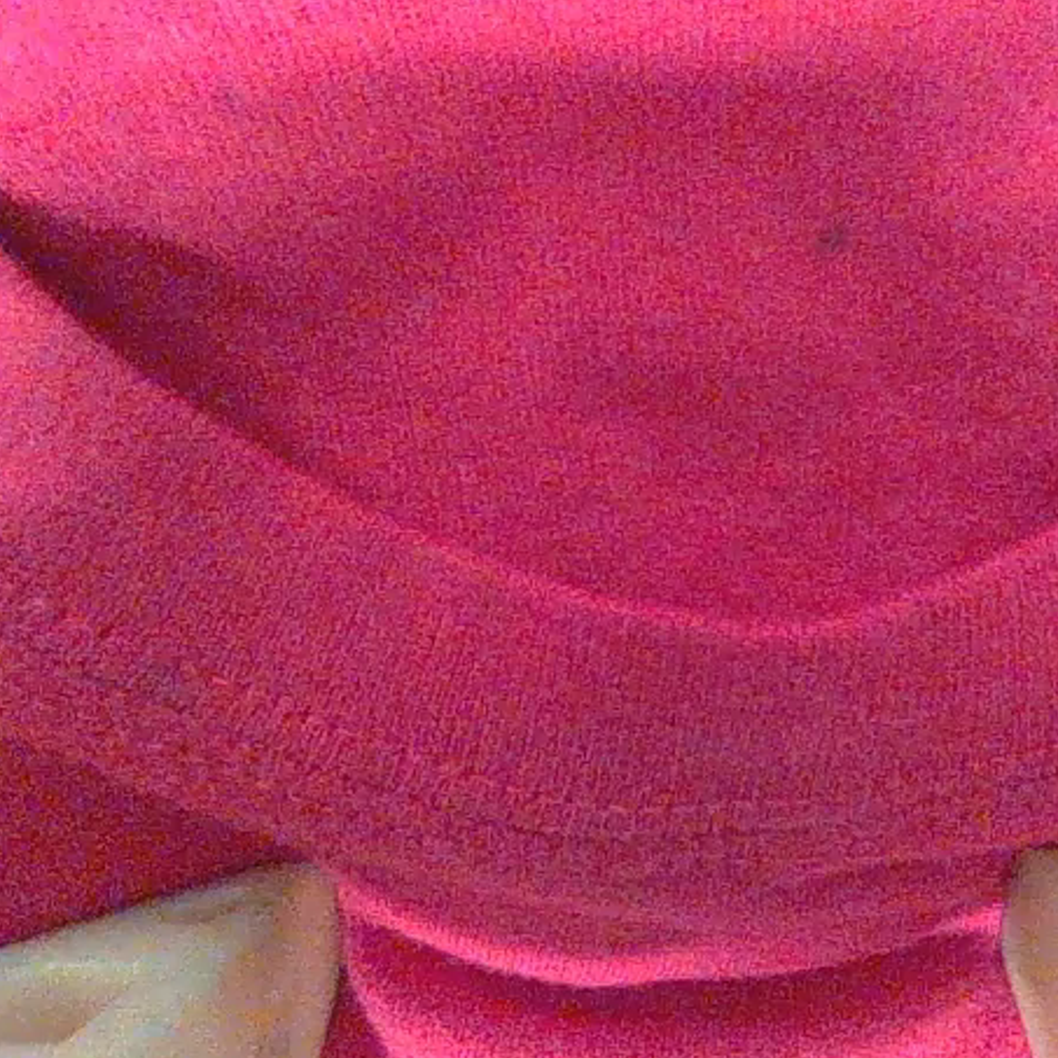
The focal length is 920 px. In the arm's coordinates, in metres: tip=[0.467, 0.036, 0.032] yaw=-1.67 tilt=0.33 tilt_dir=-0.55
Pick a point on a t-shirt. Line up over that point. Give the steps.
T-shirt: at (657, 342)
Spot straight below the gripper: (674, 897)
Error right in the image ≈ 0.000 m
Error up in the image ≈ 0.056 m
Image right, in the arm's axes = (cos(yaw), sin(yaw)) = (cos(-1.67), sin(-1.67)) = (-0.099, -0.995)
Image up, in the arm's axes = (-sin(yaw), cos(yaw)) = (0.995, -0.099)
Move = error right × image right + error up × image up = 0.000 × (-0.099, -0.995) + 0.056 × (0.995, -0.099) = (0.056, -0.006) m
Target = tip + move = (0.467, 0.036) + (0.056, -0.006) = (0.523, 0.030) m
Distance to move = √(0.056² + (-0.006)²) = 0.056 m
Lined up already (within 0.02 m)? 0.056 ≥ 0.02, so no
